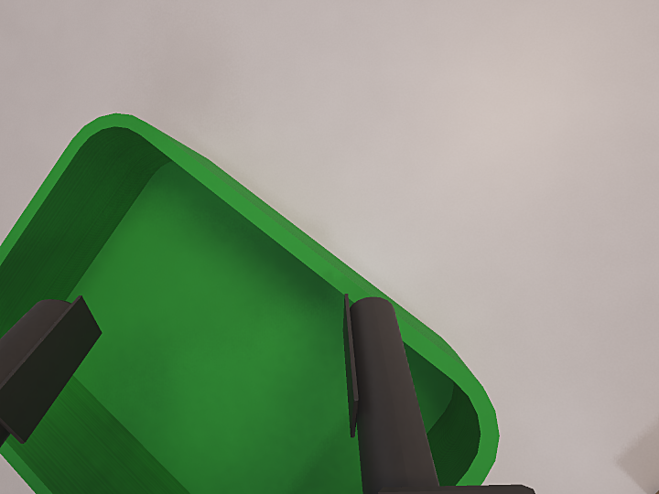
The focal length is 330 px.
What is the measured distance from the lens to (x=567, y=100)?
13.4cm

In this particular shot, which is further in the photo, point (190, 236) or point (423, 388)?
point (190, 236)

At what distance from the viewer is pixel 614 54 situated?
132 mm

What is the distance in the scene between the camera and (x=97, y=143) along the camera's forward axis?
0.415ft

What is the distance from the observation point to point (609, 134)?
0.13m

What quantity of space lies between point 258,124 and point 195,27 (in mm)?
61

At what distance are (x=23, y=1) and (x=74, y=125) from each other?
82 mm

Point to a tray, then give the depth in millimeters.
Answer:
(206, 335), 152 millimeters

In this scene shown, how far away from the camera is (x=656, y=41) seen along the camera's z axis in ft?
0.43

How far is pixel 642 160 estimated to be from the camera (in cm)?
12.9

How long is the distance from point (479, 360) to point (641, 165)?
0.322 feet

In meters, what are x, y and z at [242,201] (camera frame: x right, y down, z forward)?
(-0.029, -0.015, 0.111)

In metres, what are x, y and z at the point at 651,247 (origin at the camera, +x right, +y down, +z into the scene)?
(0.122, 0.000, 0.126)

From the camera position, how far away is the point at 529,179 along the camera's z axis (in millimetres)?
135

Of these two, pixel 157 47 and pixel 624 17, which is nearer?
pixel 624 17

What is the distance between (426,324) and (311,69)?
0.12m

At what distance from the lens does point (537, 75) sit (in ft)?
0.45

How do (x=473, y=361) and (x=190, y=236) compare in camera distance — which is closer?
(x=473, y=361)
